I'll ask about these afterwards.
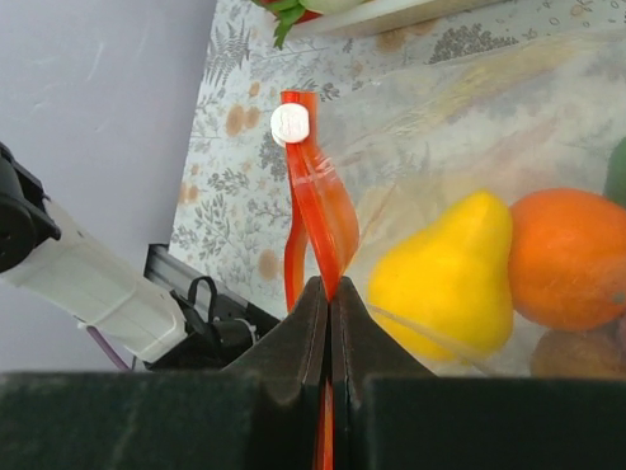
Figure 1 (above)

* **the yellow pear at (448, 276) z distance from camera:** 233 millimeters.
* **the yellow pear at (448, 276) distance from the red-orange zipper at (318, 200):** 117 millimeters.
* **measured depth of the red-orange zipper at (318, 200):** 138 millimeters.
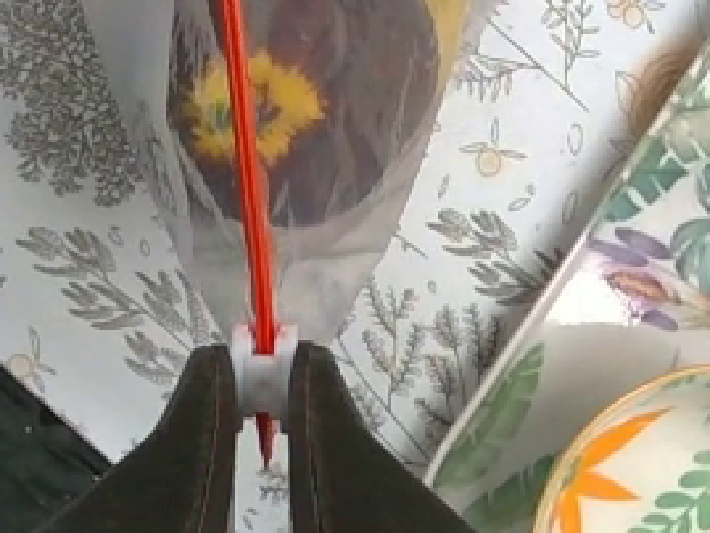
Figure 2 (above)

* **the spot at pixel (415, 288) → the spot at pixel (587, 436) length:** 78 millimeters.
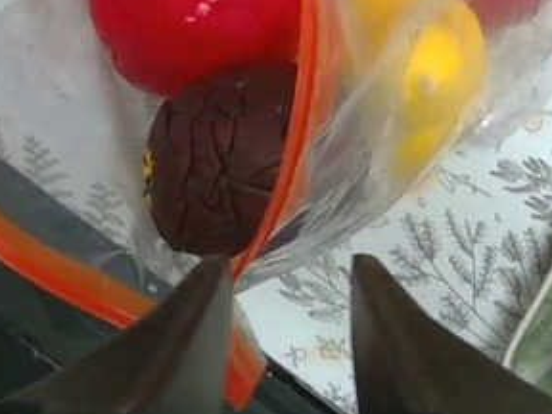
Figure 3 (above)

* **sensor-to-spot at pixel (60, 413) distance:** 74 millimeters.
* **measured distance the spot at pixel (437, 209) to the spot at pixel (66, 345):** 194 millimeters.
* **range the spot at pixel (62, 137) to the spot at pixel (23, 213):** 42 millimeters.
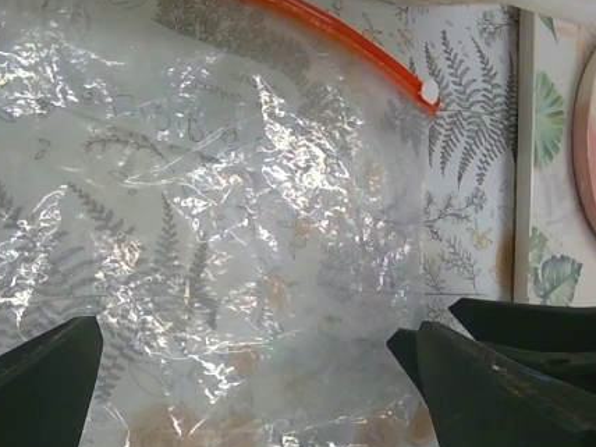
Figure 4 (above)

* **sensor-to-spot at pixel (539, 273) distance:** 426 millimeters.
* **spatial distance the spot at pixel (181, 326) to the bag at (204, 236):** 46 millimeters.
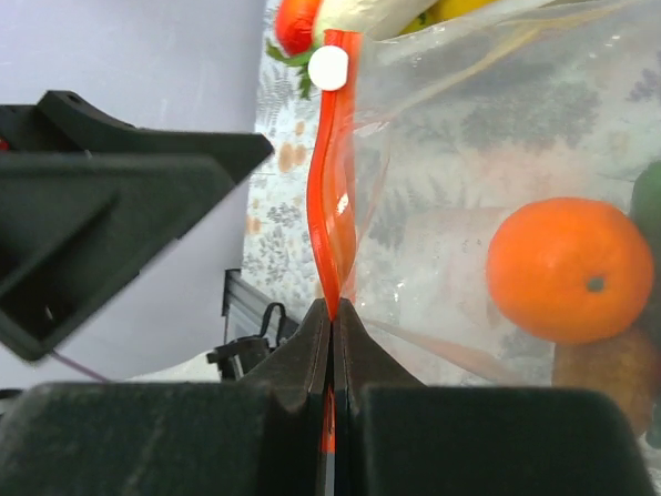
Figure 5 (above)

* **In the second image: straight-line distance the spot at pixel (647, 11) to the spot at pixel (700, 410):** 144 millimeters.
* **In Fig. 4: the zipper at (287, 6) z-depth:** 295 millimeters.
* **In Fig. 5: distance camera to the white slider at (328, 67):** 152 millimeters.
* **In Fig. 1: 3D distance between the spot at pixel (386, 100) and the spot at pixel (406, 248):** 254 millimeters.
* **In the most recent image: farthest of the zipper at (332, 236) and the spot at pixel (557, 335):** The spot at pixel (557, 335).
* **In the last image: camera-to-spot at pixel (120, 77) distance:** 661 millimeters.
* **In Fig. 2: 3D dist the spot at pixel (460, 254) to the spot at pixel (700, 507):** 126 millimeters.
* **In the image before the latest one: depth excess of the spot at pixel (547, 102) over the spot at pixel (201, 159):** 162 millimeters.
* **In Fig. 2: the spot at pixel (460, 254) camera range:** 376 millimeters.
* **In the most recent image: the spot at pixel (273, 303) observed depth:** 660 millimeters.
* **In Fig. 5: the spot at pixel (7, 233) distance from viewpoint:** 139 millimeters.
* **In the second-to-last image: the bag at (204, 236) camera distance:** 268 millimeters.
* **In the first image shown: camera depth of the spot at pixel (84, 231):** 418 millimeters.
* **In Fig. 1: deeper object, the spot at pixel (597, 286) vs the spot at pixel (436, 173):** The spot at pixel (436, 173).
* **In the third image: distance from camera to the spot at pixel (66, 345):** 378 millimeters.
